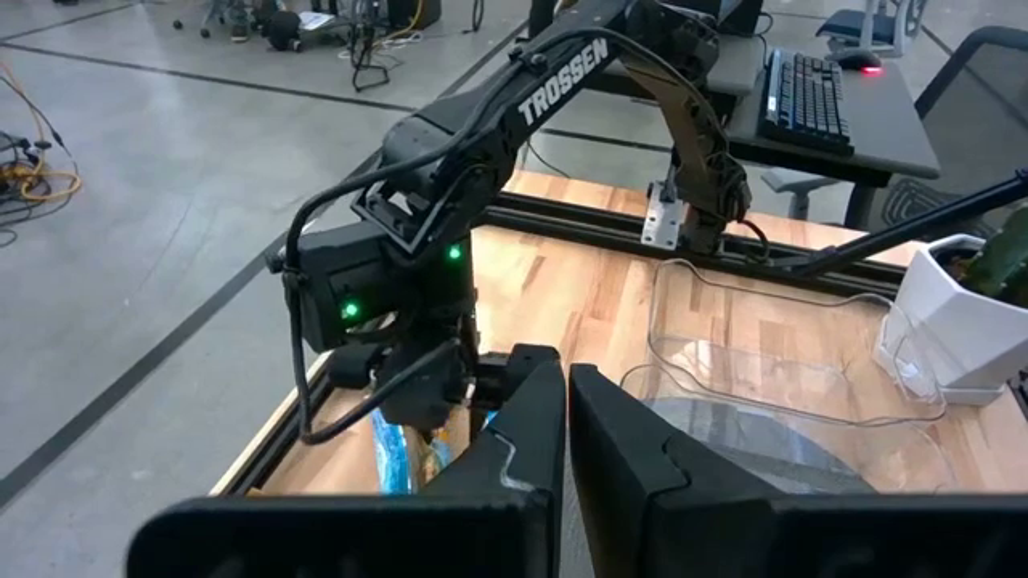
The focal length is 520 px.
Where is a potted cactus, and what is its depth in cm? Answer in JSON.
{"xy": [958, 321], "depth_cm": 51.5}
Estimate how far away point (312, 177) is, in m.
2.515
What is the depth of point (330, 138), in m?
2.811
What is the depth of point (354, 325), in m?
0.324
